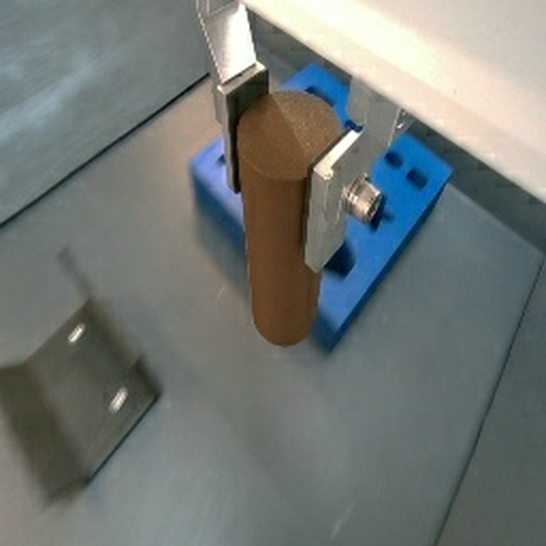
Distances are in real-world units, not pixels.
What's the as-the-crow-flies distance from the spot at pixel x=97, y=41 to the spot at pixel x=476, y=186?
21.0 inches
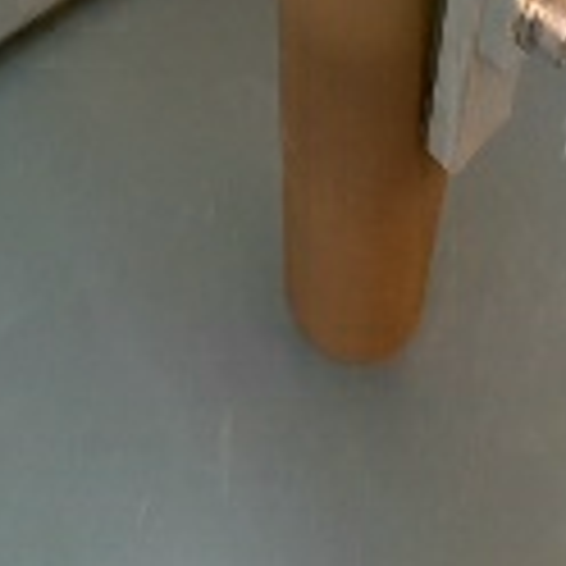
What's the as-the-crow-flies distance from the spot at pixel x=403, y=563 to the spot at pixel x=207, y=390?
2.4 inches
